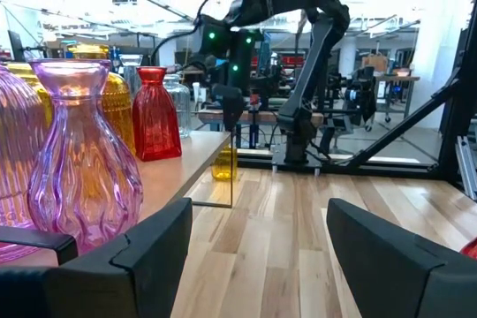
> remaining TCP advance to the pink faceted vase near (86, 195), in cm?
4.1 cm.
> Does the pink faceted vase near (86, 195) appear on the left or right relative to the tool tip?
Left.
